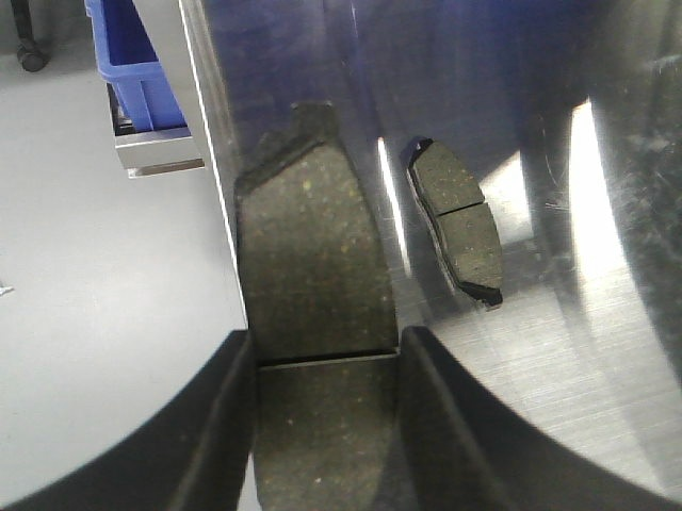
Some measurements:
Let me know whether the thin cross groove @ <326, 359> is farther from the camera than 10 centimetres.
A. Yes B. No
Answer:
A.
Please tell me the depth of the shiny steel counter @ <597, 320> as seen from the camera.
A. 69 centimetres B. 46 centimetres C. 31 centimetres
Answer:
C.
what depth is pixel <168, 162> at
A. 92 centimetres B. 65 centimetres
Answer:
A.
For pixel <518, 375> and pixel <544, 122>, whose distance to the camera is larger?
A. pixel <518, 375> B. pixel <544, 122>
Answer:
B.
